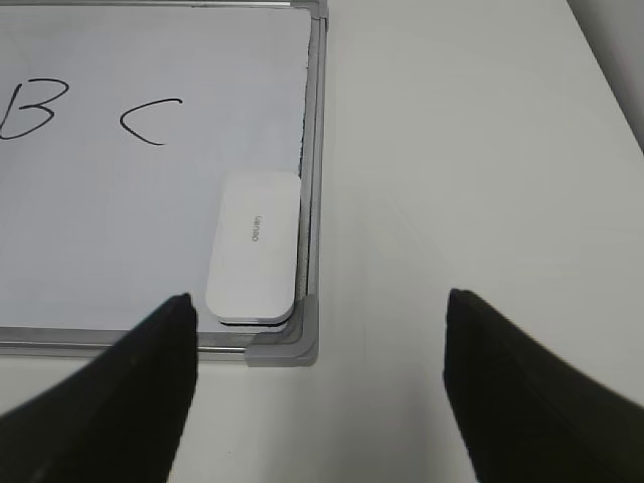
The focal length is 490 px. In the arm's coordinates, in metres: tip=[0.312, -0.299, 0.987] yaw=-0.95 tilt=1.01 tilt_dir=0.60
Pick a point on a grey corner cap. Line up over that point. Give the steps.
Grey corner cap: pixel (296, 349)
Spot straight below the gripper: (307, 459)
Gap right in the image ~ -0.007 m
Gap up in the image ~ 0.065 m
Image right, in the arm's axes = (cos(yaw), sin(yaw)) = (cos(-0.95), sin(-0.95)) = (0.582, -0.813)
Image up, in the arm's axes = (-sin(yaw), cos(yaw)) = (0.813, 0.582)
Move = gap right * image right + gap up * image up = -0.007 * (0.582, -0.813) + 0.065 * (0.813, 0.582) = (0.049, 0.044) m
Goal = tip + move = (0.312, -0.299) + (0.049, 0.044) = (0.361, -0.255) m
Distance to move = sqrt(0.049**2 + 0.044**2) = 0.066 m
Lined up before moving (within 0.02 m)? 0.066 >= 0.02, so no
